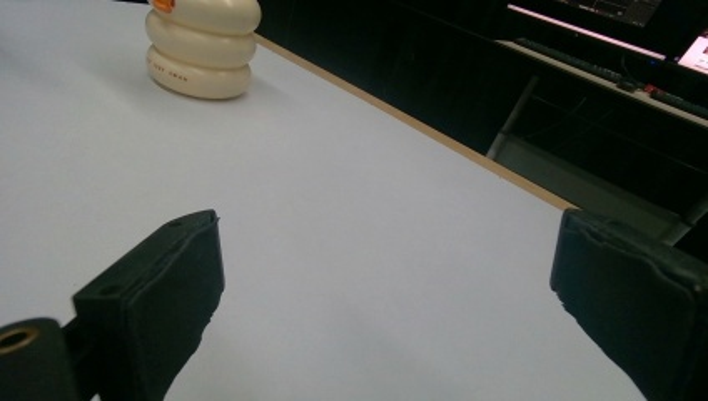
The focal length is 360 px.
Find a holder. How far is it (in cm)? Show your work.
Location: (202, 49)
Edge pixels: (147, 50), (254, 50)
Size in pixels = 254 - 147 = 107 px
Real size ~ 10.1 cm
Depth = focal length * real size / size in pixels = 360 * 10.1 / 107 = 34.0 cm
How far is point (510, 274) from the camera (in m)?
0.279
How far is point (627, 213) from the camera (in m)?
1.509
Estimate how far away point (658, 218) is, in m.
1.445
